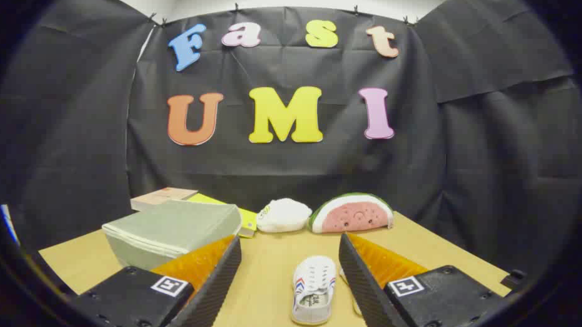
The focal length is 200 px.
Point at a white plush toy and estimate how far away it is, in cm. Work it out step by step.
Position in the image: (282, 217)
Edge pixels: (257, 215), (310, 215)
Span in the image = 310 - 257 = 53 px
Real span ≈ 17.7 cm
Distance from the camera = focal length · real span / span in the image = 200 · 17.7 / 53 = 66.8 cm
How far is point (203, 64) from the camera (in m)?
0.913
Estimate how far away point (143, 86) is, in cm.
86.2
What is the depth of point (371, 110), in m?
0.937
